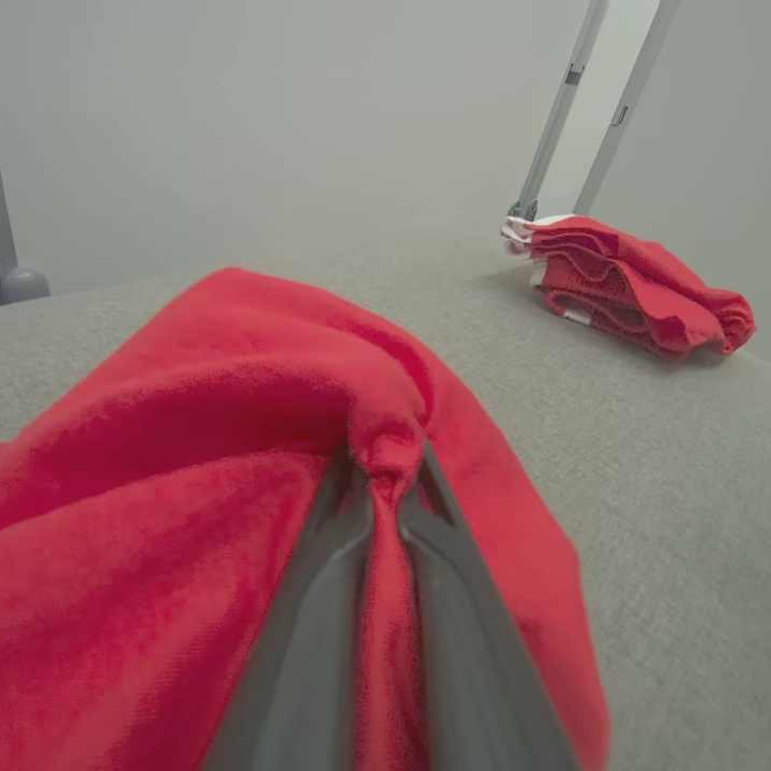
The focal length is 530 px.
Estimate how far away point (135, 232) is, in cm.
59.0
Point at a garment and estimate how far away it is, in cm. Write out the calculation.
Location: (611, 280)
Edges: (503, 234), (750, 337)
Span in the image = sqrt((750 - 503)^2 + (337 - 234)^2) = 268 px
Real span ≈ 17.9 cm
Depth = focal length * real span / span in the image = 530 * 17.9 / 268 = 35.4 cm
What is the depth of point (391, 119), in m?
0.78
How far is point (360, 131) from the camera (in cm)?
74.9
